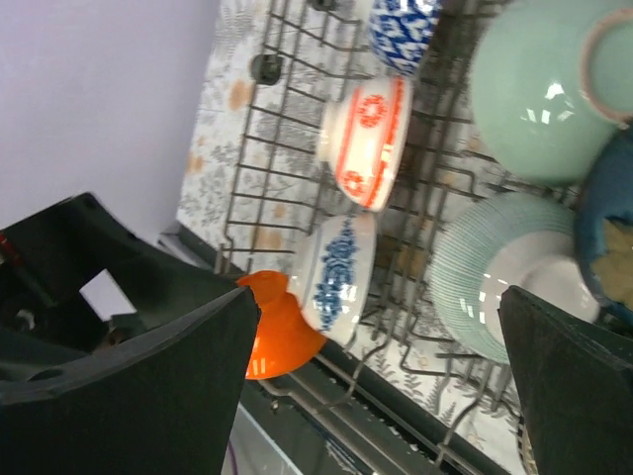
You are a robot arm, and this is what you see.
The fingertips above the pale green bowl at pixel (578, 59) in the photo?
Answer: No.
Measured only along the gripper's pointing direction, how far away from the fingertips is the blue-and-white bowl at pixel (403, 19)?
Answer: 23.4 cm.
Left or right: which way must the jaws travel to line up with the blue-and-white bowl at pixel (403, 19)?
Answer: Right.
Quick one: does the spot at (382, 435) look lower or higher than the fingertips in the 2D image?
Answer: Lower.
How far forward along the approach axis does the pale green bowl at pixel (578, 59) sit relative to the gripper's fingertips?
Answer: 11.8 cm.
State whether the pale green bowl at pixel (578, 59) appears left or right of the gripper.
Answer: Right.
